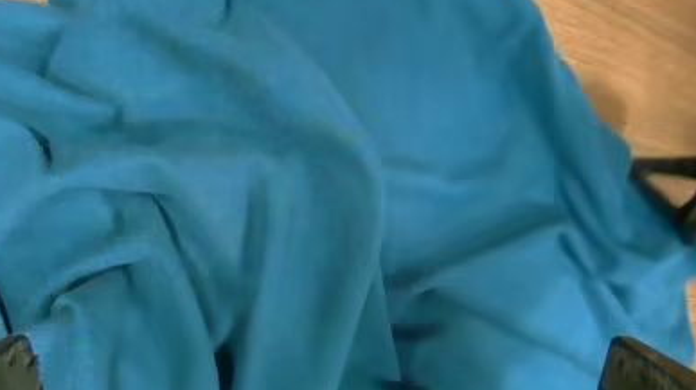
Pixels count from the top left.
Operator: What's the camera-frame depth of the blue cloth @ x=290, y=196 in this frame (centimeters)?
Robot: Approx. 30.5 centimetres.
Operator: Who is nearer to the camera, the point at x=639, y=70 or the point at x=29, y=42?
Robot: The point at x=29, y=42.
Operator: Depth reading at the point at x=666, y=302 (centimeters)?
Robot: Approx. 48.0 centimetres.
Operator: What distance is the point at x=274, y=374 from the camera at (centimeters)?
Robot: Approx. 30.9 centimetres.
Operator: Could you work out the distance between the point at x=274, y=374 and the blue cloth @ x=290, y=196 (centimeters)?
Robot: Approx. 9.3 centimetres.
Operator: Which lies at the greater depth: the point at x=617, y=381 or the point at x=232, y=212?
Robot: The point at x=232, y=212.
